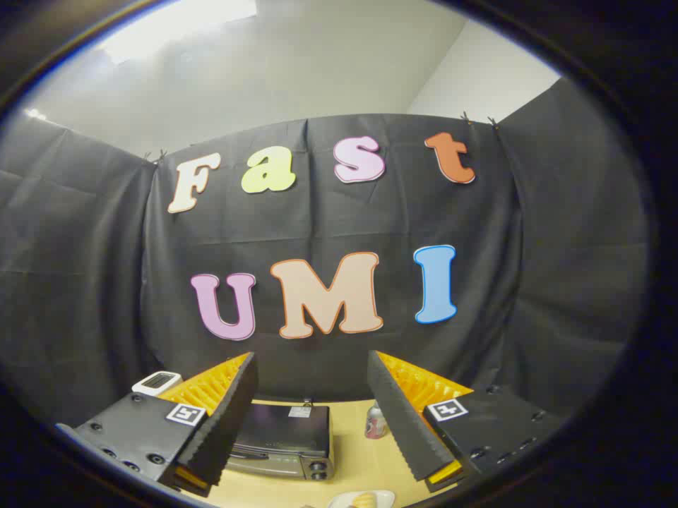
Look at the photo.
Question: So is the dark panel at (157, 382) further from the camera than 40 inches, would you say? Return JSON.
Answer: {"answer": false}

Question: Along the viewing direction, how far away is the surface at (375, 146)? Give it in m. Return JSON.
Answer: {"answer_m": 0.797}

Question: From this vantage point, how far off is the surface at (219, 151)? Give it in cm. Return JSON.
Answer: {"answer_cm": 85.5}

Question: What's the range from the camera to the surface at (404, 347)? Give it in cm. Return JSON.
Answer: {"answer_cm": 71.2}

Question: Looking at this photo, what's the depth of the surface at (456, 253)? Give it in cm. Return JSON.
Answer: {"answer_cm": 72.5}

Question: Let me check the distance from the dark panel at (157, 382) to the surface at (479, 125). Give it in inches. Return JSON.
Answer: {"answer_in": 72.2}

